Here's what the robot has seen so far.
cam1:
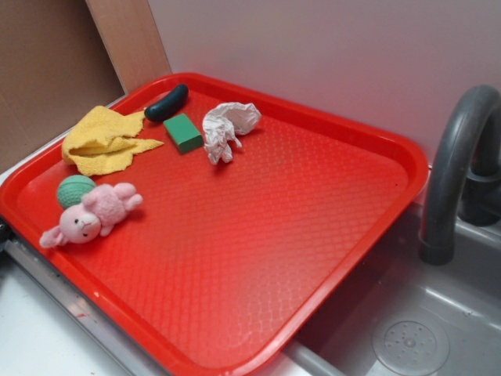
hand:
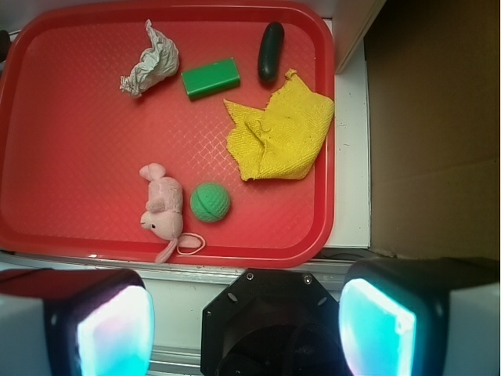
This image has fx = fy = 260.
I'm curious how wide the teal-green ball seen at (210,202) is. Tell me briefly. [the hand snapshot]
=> It's about 38 mm across.
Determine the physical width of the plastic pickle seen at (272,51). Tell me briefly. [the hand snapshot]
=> My estimate is 23 mm.
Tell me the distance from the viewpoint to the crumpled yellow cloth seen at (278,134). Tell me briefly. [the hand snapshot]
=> Roughly 253 mm from the viewpoint.
